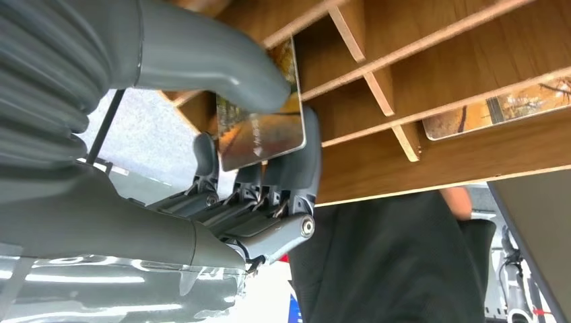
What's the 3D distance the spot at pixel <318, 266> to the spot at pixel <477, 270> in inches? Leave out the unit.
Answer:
13.3
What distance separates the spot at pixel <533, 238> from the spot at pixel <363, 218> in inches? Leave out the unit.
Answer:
21.1
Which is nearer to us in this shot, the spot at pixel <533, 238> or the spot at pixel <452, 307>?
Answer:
spot at pixel <533, 238>
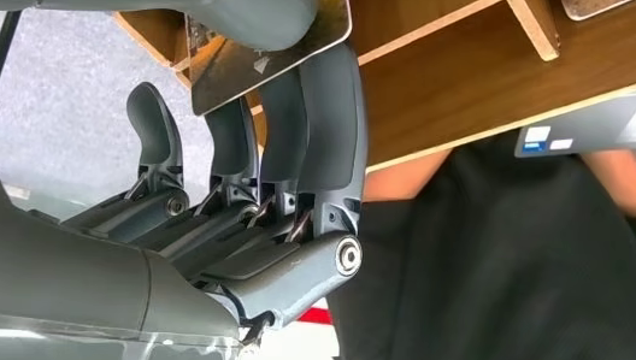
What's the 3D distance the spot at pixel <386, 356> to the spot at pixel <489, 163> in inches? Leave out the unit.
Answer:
10.7
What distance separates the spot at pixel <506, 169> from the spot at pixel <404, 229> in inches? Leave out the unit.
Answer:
5.8
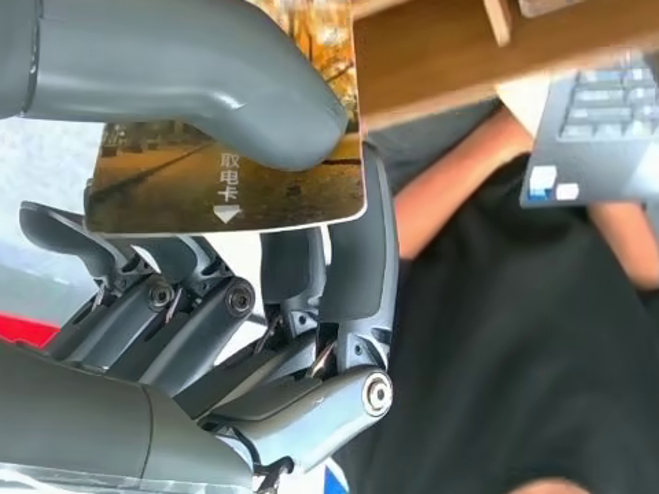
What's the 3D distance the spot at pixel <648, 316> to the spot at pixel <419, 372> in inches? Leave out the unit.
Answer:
11.0
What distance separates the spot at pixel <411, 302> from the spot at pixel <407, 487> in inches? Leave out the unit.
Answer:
8.2
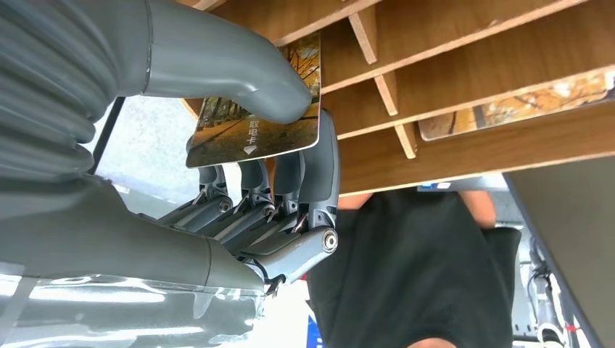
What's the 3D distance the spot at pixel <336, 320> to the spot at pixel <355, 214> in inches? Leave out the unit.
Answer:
8.8
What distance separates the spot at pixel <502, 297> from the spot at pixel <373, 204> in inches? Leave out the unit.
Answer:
12.2
